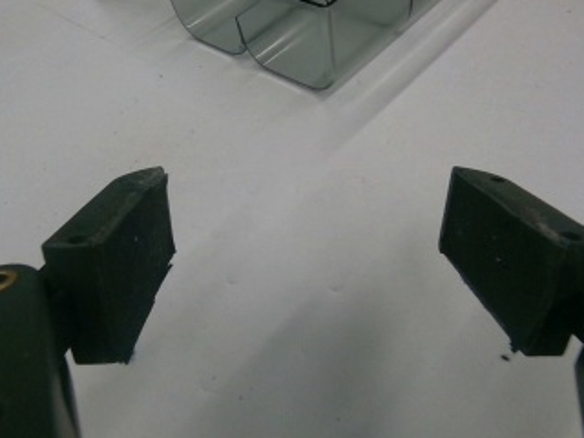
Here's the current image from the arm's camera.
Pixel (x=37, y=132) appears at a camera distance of 20.8 cm.
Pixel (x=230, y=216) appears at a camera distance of 15.6 cm.
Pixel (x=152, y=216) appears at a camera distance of 9.4 cm.
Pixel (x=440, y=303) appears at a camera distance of 12.3 cm.
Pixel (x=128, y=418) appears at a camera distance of 11.7 cm.
